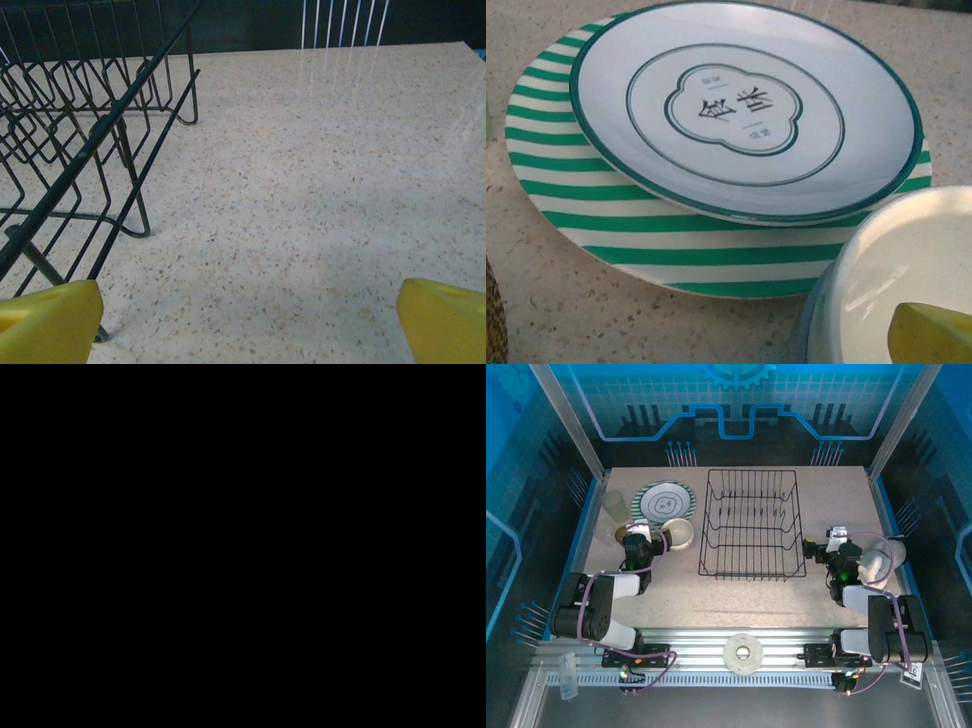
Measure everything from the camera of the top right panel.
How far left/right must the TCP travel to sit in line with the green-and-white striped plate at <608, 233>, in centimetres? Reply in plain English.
The horizontal offset in the image from the tool tip to the green-and-white striped plate at <608, 233> is 3.5 centimetres left.
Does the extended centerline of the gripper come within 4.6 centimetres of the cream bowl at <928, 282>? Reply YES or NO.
NO
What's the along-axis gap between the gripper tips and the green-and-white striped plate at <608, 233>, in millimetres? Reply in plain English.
In the gripper's forward direction, the gap from the tips to the green-and-white striped plate at <608, 233> measures 85 millimetres.
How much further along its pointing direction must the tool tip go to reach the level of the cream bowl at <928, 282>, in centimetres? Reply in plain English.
Along the tool axis, the cream bowl at <928, 282> sits beyond the tool tip by 4.7 centimetres.
